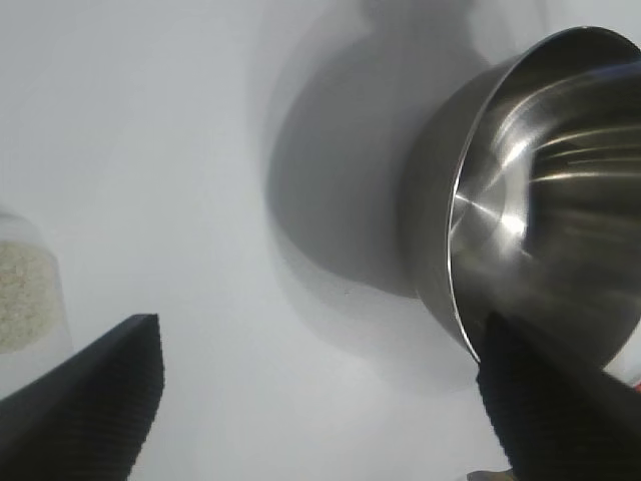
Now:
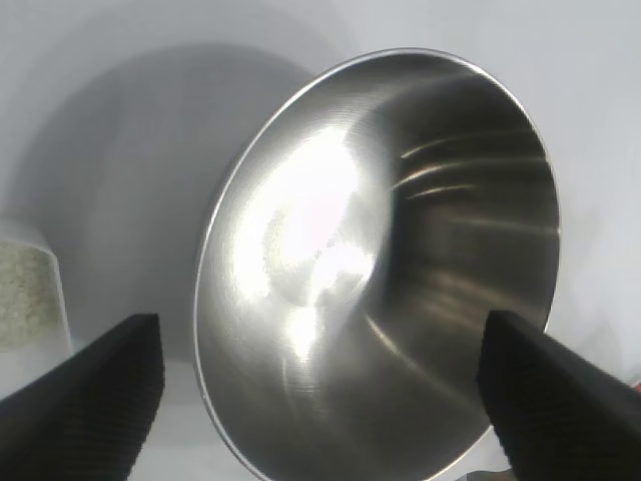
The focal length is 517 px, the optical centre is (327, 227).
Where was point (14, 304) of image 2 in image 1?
[15, 304]
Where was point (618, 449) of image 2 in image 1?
on the gripper
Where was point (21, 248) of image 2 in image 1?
[22, 248]
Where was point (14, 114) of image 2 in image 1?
[14, 115]
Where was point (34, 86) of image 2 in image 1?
[34, 87]
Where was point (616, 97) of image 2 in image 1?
hidden
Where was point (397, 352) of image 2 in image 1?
moved
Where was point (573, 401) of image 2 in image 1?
on the gripper
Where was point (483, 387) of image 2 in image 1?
on the gripper
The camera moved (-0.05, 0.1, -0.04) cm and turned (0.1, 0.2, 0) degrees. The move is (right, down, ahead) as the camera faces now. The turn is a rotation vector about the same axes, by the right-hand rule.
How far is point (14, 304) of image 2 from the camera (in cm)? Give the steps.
Same point in image 1: (15, 304)
Lens distortion: small
Corrected for the turn = (15, 304) rotated by (-0.1, -0.2, 0) degrees = (12, 305)
Shift in x = 12 - 14 = -2 px, too small to triangulate
Depth by eye ≈ 23.8 cm
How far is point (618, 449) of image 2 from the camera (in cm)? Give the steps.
Same point in image 1: it moves with the camera, so can't triangulate
Depth by eye ≈ 7.2 cm
